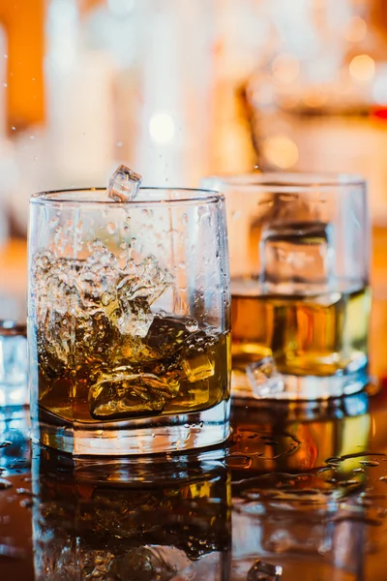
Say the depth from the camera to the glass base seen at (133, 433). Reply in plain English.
The glass base seen at (133, 433) has a depth from the camera of 60.5 centimetres.

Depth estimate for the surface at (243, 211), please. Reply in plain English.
The distance between the lens and the surface at (243, 211) is 74.3 centimetres.

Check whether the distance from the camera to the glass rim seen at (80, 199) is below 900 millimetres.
yes

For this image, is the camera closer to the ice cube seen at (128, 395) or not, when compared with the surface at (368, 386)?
yes

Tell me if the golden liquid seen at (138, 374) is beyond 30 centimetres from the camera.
yes

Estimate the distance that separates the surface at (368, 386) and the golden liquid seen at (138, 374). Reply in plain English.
Between the surface at (368, 386) and the golden liquid seen at (138, 374), the distance is 18.9 centimetres.

